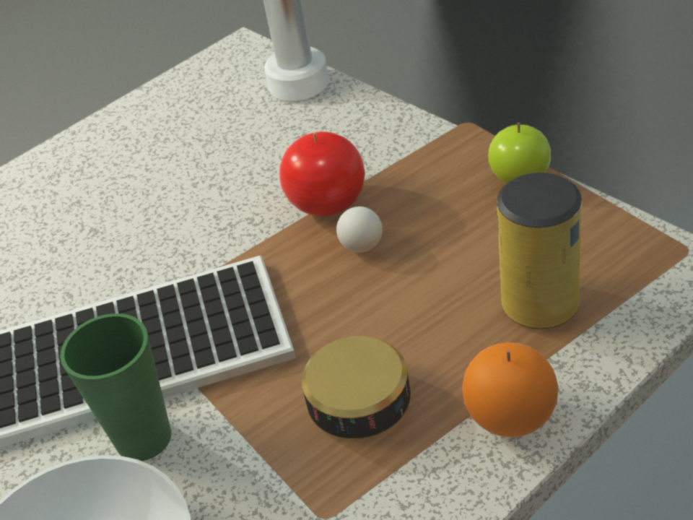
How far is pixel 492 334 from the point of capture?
2.908 ft

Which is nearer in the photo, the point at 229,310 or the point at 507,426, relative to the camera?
the point at 507,426

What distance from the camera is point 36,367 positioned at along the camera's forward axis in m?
0.910

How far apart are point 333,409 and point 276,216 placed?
291 mm

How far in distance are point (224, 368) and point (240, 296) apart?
8.2cm

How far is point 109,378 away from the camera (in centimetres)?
75.6

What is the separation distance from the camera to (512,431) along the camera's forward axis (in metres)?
0.775

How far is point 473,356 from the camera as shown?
0.871 metres

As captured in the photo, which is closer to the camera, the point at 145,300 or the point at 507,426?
the point at 507,426

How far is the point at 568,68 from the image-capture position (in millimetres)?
2299

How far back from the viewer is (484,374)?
2.542 feet

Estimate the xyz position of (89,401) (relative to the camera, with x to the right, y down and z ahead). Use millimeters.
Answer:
(-192, 106, 783)

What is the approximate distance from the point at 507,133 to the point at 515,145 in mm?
18

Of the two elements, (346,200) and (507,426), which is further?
(346,200)

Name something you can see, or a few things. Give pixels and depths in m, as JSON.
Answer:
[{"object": "ball", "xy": [359, 229], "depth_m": 0.955}, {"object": "can", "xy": [356, 387], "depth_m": 0.817}]

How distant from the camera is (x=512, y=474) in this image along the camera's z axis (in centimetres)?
78.1

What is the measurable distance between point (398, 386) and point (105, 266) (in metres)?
0.357

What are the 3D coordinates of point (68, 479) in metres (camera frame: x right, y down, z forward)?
(-0.210, 0.167, 0.792)
